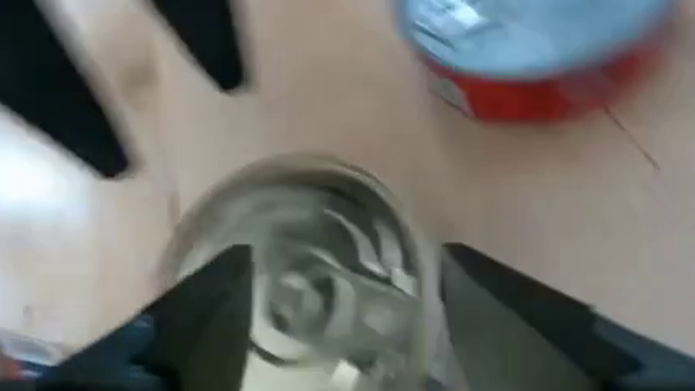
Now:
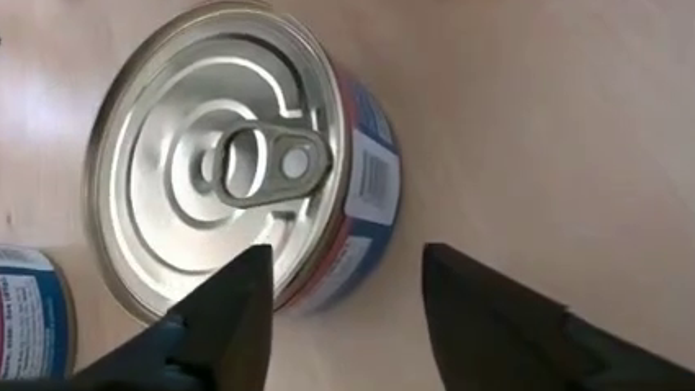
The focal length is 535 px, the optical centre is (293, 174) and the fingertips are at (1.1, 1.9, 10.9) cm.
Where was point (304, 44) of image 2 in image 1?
[395, 210]
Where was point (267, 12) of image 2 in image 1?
[360, 174]
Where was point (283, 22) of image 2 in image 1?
[376, 185]
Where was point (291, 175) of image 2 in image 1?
[374, 328]
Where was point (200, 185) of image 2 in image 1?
[273, 321]
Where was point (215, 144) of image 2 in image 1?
[296, 283]
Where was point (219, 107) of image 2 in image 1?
[298, 248]
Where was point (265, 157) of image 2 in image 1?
[349, 306]
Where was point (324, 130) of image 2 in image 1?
[409, 293]
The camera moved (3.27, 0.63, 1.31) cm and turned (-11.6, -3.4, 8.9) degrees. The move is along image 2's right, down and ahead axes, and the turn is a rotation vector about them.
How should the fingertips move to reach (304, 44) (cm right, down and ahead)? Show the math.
Same point in image 1: (395, 210)
Lens distortion: small
Corrected for the turn = (395, 210) rotated by (11.6, 3.4, -8.9) degrees = (425, 82)
Disparity in x = 425 - 304 = 121 px
Pixels from centre = 425 - 293 = 132 px
Depth = (focal length * move right - pixels from centre * move ahead) / disparity = (535 * 3.27 - 132 * 1.31) / 121 = (1749.45 - 172.92) / 121 = 1576.53 / 121 = 13.0 cm
Right of the camera = (x - centre x) * depth / focal length = (304 - 293) * 13.0 / 535 = 0.3 cm
Down from the camera = (y - centre y) * depth / focal length = (44 - 174) * 13.0 / 535 = -3.2 cm
Offset = (right, down, depth) - fingertips = (0.3, -3.2, 13.0) - (1.1, 1.9, 10.9) = (-0.8, -5.1, 2.1) cm
Between the fingers? no
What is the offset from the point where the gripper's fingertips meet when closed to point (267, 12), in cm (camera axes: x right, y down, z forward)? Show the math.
Same point in image 1: (360, 174)
Lens distortion: small
Corrected for the turn = (360, 174) rotated by (11.6, 3.4, -8.9) degrees = (385, 51)
Disparity in x = 385 - 267 = 118 px
Pixels from centre = 385 - 293 = 92 px
Depth = (focal length * move right - pixels from centre * move ahead) / disparity = (535 * 3.27 - 92 * 1.31) / 118 = (1749.45 - 120.52) / 118 = 1628.93 / 118 = 13.8 cm
Right of the camera = (x - centre x) * depth / focal length = (267 - 293) * 13.8 / 535 = -0.7 cm
Down from the camera = (y - centre y) * depth / focal length = (12 - 174) * 13.8 / 535 = -4.2 cm
Offset = (right, down, depth) - fingertips = (-0.7, -4.2, 13.8) - (1.1, 1.9, 10.9) = (-1.8, -6.1, 2.9) cm
Between the fingers? no
